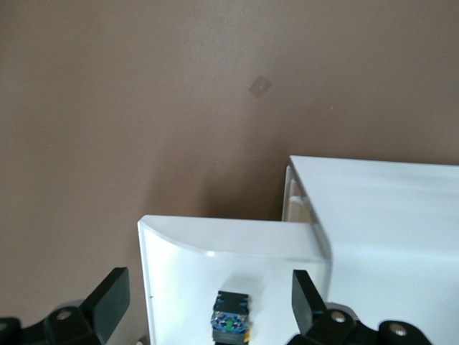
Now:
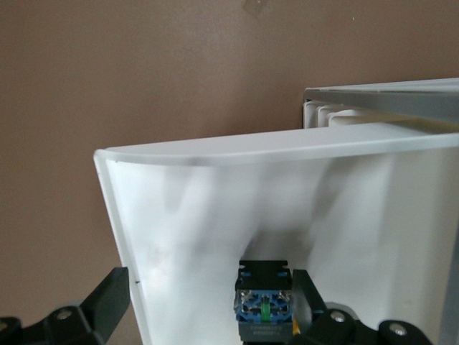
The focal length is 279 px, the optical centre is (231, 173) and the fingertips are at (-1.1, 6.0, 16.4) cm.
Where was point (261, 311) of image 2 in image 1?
[226, 325]
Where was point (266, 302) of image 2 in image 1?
[230, 320]
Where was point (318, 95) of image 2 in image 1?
[293, 171]
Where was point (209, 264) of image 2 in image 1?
[199, 290]
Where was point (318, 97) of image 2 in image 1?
[294, 173]
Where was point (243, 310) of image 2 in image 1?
[216, 322]
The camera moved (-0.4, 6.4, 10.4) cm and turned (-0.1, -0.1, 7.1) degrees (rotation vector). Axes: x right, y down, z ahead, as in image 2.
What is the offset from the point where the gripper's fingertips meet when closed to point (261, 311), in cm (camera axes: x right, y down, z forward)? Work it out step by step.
Match in image 1: (226, 325)
Lens distortion: small
Without the rotation = (226, 325) rotated by (0.1, 0.1, -7.1) degrees = (245, 324)
Disparity in x = 245 - 261 = -16 px
Pixels from centre = 245 - 231 = 14 px
Depth = (focal length * move right - pixels from centre * move ahead) / disparity = (279 * (-0.4) - 14 * 10.4) / (-16) = (-111.6 - 145.6) / (-16) = -257.2 / (-16) = 16.1 cm
Right of the camera = (x - centre x) * depth / focal length = (261 - 231) * 16.1 / 279 = 1.7 cm
Down from the camera = (y - centre y) * depth / focal length = (311 - 173) * 16.1 / 279 = 8.0 cm
Offset = (right, down, depth) - fingertips = (1.7, 8.0, 16.1) - (-1.1, 6.0, 16.4) = (2.8, 2.0, -0.3) cm
Is that point where the fingertips would close? no
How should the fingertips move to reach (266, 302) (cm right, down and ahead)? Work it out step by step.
Match in image 1: (230, 320)
Lens distortion: small, but the parallax is too slight for a reliable depth
Estimated depth: about 16.0 cm
Right of the camera = (x - centre x) * depth / focal length = (266 - 231) * 16.0 / 279 = 2.0 cm
Down from the camera = (y - centre y) * depth / focal length = (302 - 173) * 16.0 / 279 = 7.4 cm
Offset = (right, down, depth) - fingertips = (2.0, 7.4, 16.0) - (-1.1, 6.0, 16.4) = (3.1, 1.4, -0.4) cm
Is that point where the fingertips would close? maybe
